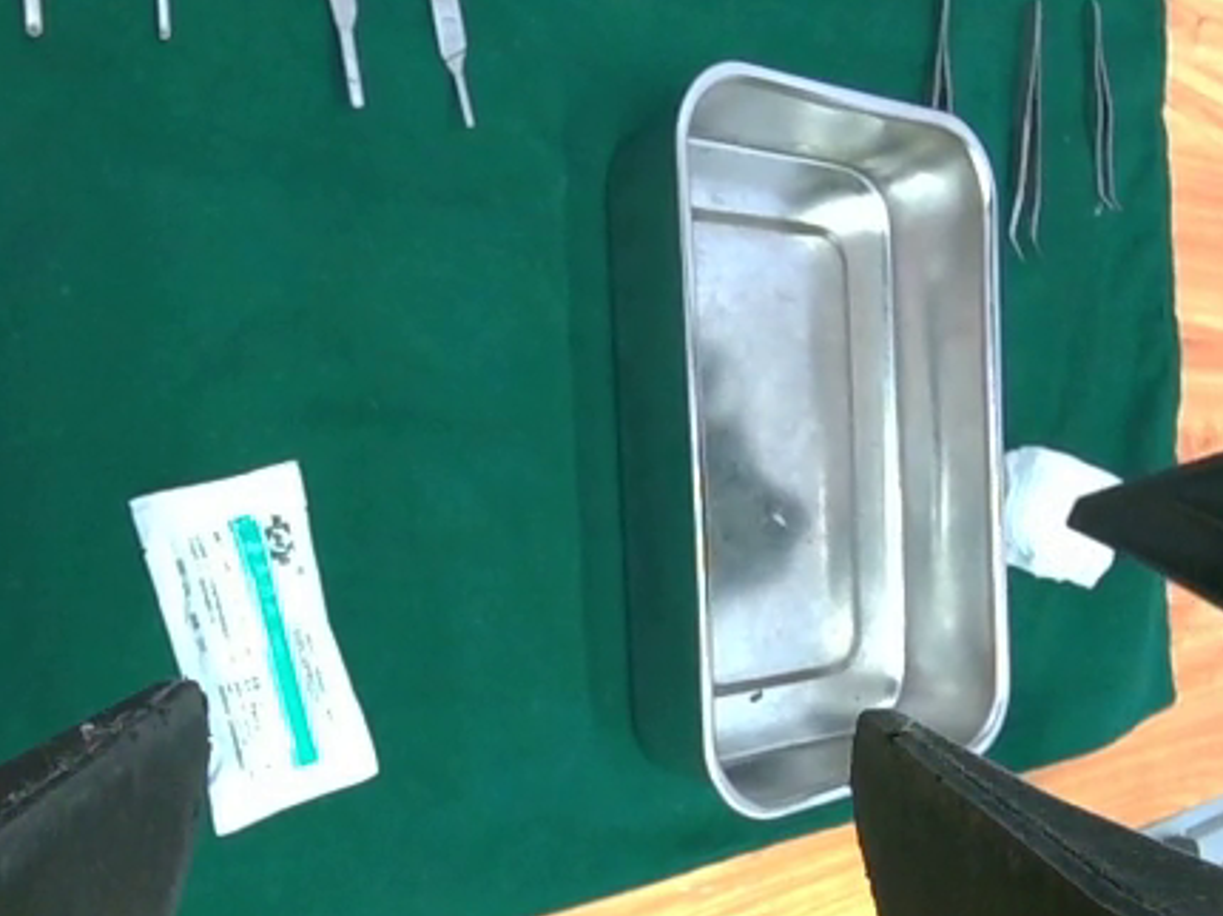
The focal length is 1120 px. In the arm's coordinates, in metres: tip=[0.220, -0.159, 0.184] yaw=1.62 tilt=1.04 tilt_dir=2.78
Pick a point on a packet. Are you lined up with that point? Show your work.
Packet: at (260, 641)
Where the gripper would land, going straight down: (166, 672)
Gap right in the image ≈ 0.024 m
Gap up in the image ≈ 0.009 m
Image right, in the arm's axes = (cos(yaw), sin(yaw)) = (cos(1.62), sin(1.62)) = (-0.049, 0.999)
Image up, in the arm's axes = (-sin(yaw), cos(yaw)) = (-0.999, -0.049)
Move = gap right × image right + gap up × image up = 0.024 × (-0.049, 0.999) + 0.009 × (-0.999, -0.049) = (-0.010, 0.024) m
Target = tip + move = (0.220, -0.159) + (-0.010, 0.024) = (0.210, -0.135) m
Length of the move = √((-0.010)² + 0.024²) = 0.026 m
Lined up (within 0.02 m)? 0.026 ≥ 0.02, so no
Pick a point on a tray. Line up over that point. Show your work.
Tray: at (846, 550)
Where the gripper would land, going straight down: (166, 672)
Gap right in the image ≈ 0.265 m
Gap up in the image ≈ 0.048 m
Image right, in the arm's axes = (cos(yaw), sin(yaw)) = (cos(1.62), sin(1.62)) = (-0.049, 0.999)
Image up, in the arm's axes = (-sin(yaw), cos(yaw)) = (-0.999, -0.049)
Move = gap right × image right + gap up × image up = 0.265 × (-0.049, 0.999) + 0.048 × (-0.999, -0.049) = (-0.061, 0.262) m
Target = tip + move = (0.220, -0.159) + (-0.061, 0.262) = (0.159, 0.103) m
Length of the move = √((-0.061)² + 0.262²) = 0.269 m
Lined up before moving (within 0.02 m)? 0.269 ≥ 0.02, so no
